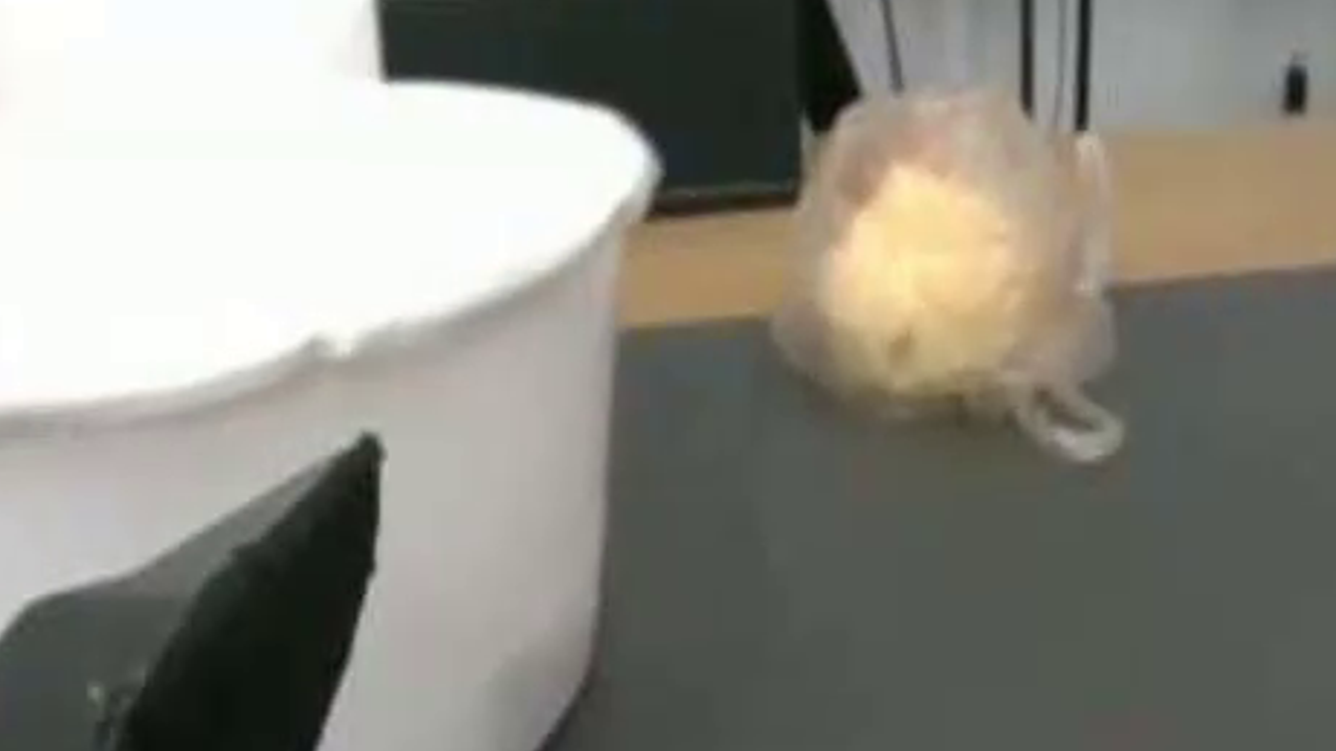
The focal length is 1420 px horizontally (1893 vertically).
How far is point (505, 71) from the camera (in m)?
0.680
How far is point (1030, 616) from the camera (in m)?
0.365
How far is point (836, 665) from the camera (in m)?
0.349
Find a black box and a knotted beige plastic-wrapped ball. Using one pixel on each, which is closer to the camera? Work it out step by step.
Black box: at (656, 27), depth ≈ 68.5 cm
Knotted beige plastic-wrapped ball: at (937, 288), depth ≈ 45.7 cm
Comparison: 45.7 < 68.5
Closer: knotted beige plastic-wrapped ball
